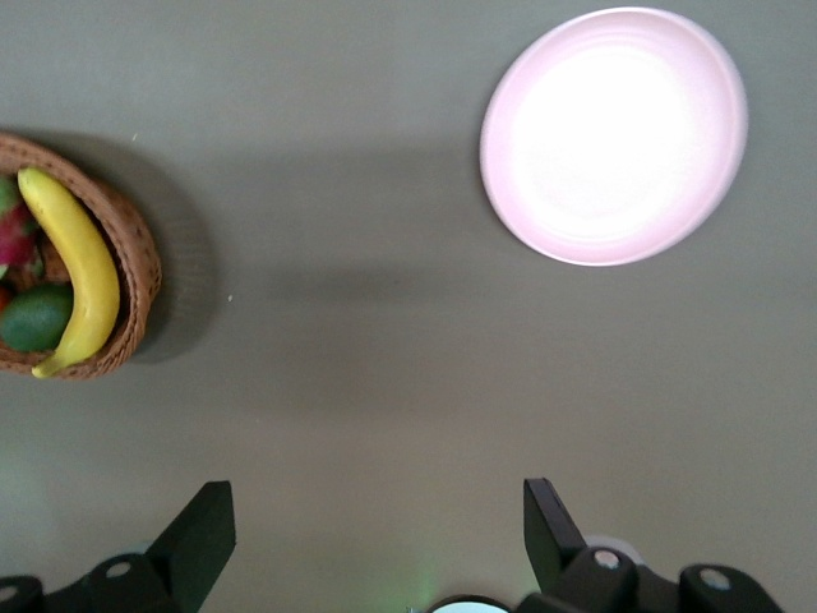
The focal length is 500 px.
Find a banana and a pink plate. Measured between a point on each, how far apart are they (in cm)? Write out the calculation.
Banana: at (79, 268), depth ≈ 47.0 cm
Pink plate: at (614, 136), depth ≈ 40.3 cm
Offset across the image ≈ 49.6 cm
Depth offset = 47.0 - 40.3 = 6.7 cm
Total distance = √(offset across the image² + depth offset²) = √(49.6² + 6.7²) = 50.1 cm
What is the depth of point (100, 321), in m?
0.490
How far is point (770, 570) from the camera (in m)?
0.551
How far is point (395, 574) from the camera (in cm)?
64.4
